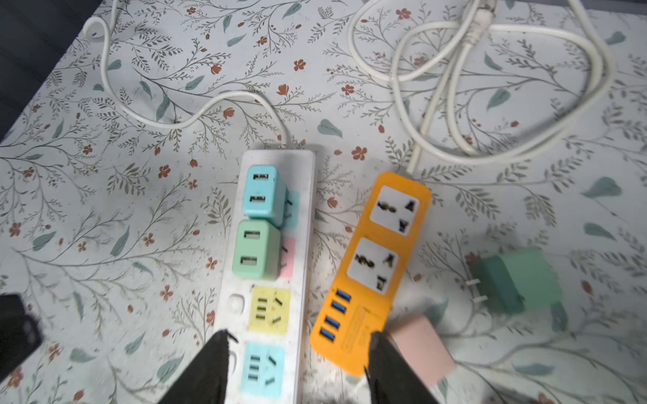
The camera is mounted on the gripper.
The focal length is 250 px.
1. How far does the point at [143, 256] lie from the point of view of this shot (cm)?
26.2 cm.
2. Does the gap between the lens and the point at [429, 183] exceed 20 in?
No.
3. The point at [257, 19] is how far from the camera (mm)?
359 mm.
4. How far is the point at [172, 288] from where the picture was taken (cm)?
25.0 cm.
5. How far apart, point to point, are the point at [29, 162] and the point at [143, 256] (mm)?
244 mm.
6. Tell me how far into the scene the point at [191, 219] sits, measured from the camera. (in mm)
272 mm.
